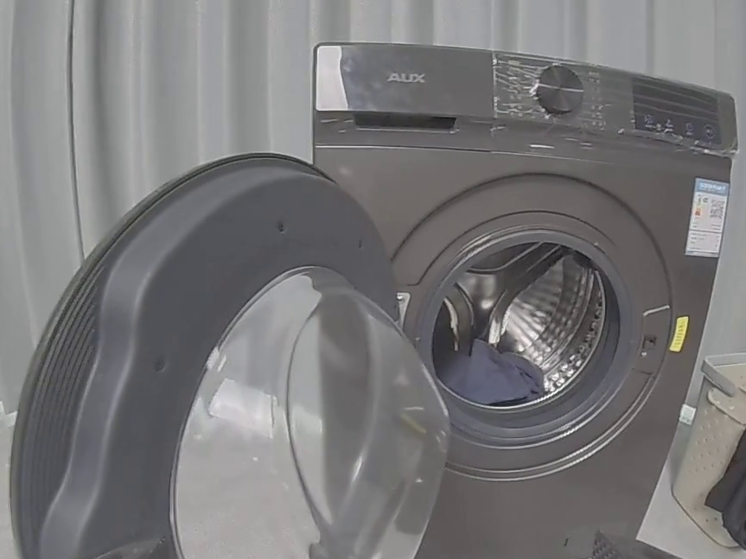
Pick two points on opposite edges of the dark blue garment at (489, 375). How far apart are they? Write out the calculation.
True span ~ 17.3 cm
Opposite edges: (450, 359), (538, 396)
Span in the image = sqrt((538 - 450)**2 + (396 - 359)**2) = 95 px
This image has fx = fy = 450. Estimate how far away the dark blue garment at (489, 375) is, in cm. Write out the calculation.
Distance from the camera = focal length * true span / span in the image = 450 * 17.3 / 95 = 81.9 cm
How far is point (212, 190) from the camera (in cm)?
26.0
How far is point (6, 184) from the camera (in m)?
0.946
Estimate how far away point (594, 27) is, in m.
0.976
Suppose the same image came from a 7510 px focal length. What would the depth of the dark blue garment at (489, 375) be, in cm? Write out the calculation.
Distance from the camera = focal length * true span / span in the image = 7510 * 17.3 / 95 = 1367.6 cm
